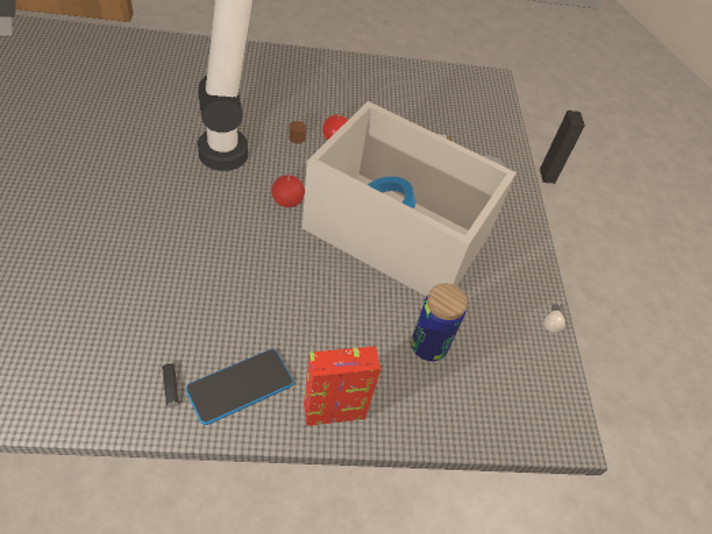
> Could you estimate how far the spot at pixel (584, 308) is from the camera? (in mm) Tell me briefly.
About 2334 millimeters.
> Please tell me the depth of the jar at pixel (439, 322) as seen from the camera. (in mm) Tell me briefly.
Estimated at 945 millimeters.
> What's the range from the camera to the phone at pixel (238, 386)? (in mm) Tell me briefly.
Roughly 964 millimeters.
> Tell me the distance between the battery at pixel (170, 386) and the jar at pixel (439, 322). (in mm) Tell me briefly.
Around 410 millimeters, point to point.
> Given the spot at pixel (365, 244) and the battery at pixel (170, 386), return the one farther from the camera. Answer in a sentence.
That's the spot at pixel (365, 244).
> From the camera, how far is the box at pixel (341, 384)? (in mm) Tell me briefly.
Roughly 855 millimeters.
